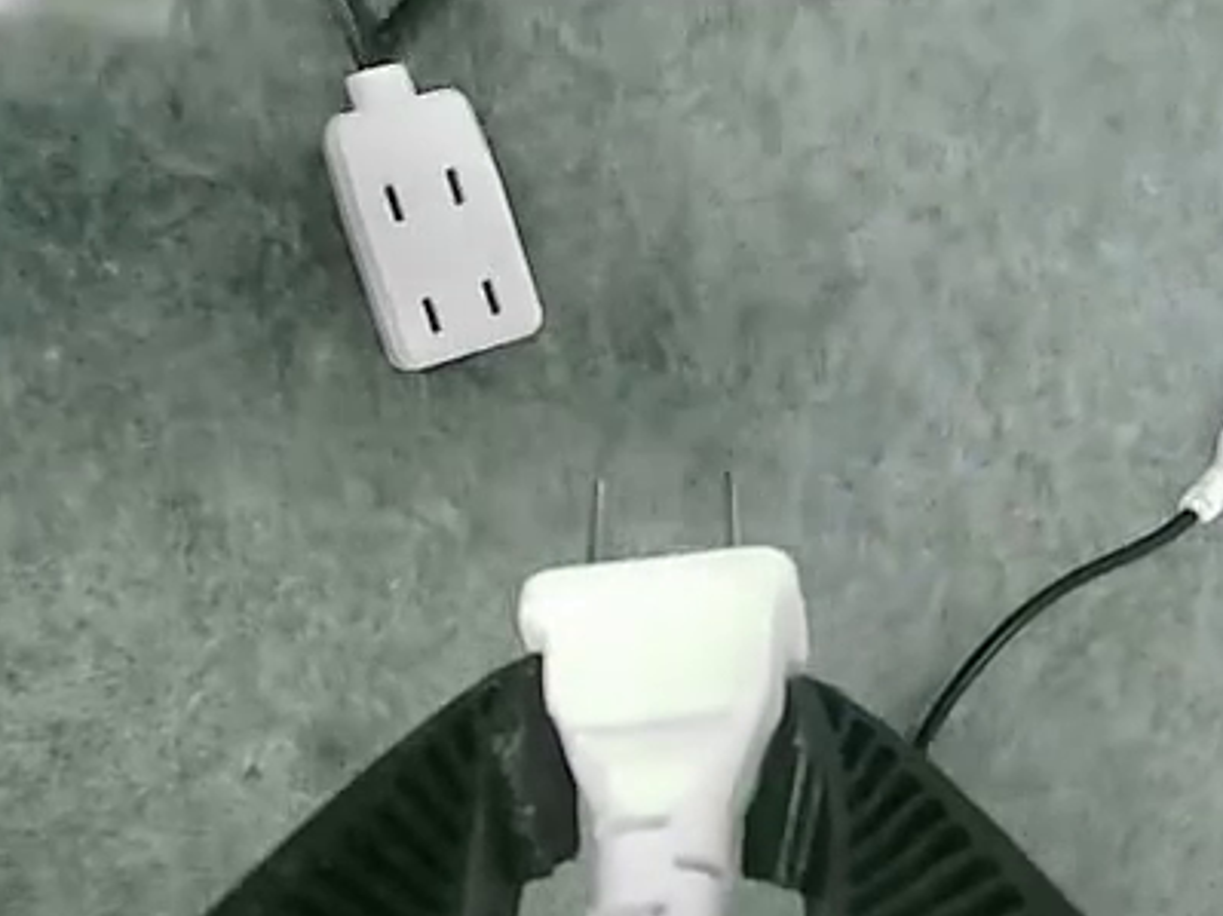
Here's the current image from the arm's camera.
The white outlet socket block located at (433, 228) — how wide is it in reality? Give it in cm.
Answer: 3.0 centimeters
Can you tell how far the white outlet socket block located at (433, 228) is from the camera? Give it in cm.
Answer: 26.4 centimeters
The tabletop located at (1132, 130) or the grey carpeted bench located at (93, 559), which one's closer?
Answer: The grey carpeted bench
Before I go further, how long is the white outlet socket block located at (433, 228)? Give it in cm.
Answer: 5.7 centimeters
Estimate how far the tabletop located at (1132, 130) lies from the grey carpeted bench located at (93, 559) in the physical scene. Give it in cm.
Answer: 25.0 centimeters
